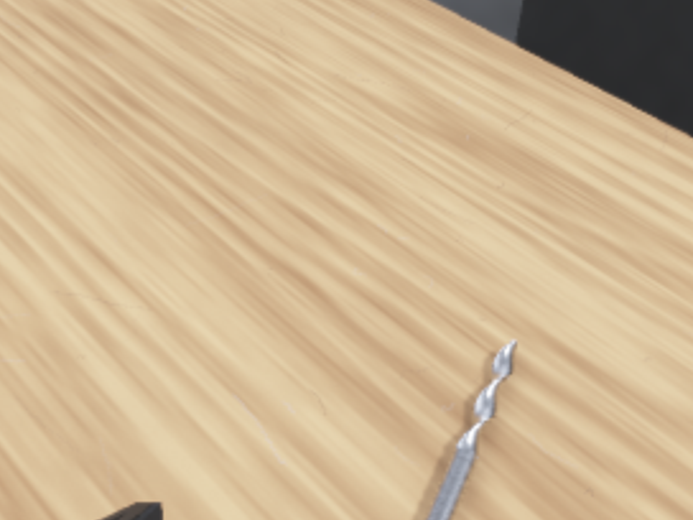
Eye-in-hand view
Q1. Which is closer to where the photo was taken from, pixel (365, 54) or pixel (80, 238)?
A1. pixel (80, 238)

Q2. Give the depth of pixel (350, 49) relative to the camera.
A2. about 15.5in

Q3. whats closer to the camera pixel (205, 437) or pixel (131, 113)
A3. pixel (205, 437)

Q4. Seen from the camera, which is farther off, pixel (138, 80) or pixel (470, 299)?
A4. pixel (138, 80)

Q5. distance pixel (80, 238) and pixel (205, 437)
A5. about 3.9in

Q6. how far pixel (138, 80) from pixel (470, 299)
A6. about 7.5in

